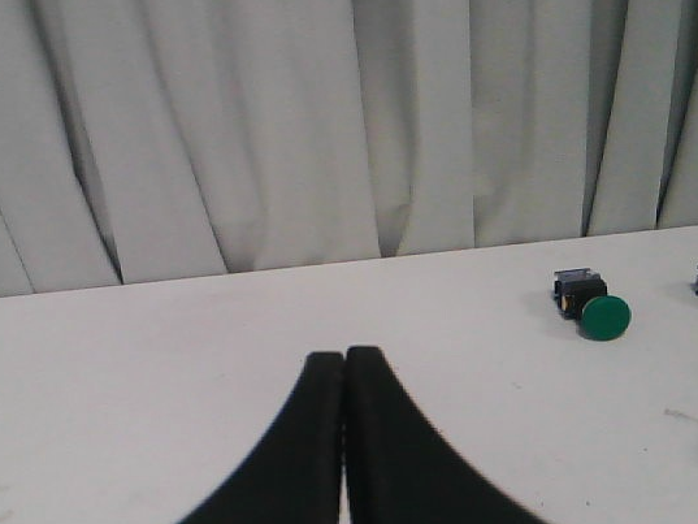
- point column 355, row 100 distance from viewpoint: 60.7 centimetres
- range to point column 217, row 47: 59.2 centimetres
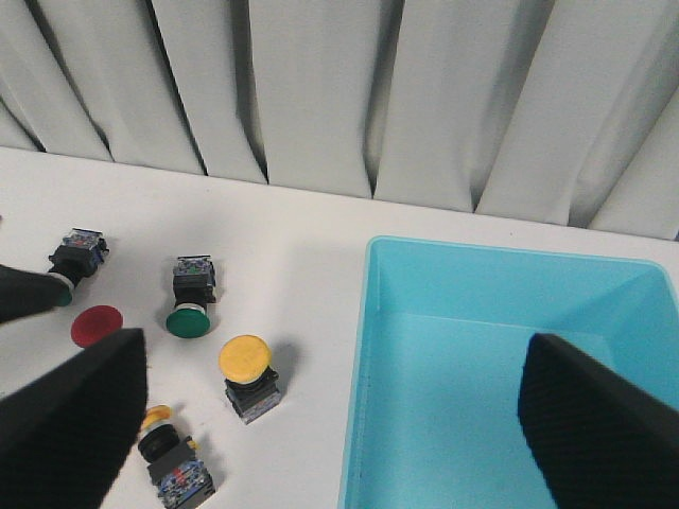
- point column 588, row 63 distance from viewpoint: 41.7 centimetres
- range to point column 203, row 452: 42.2 centimetres
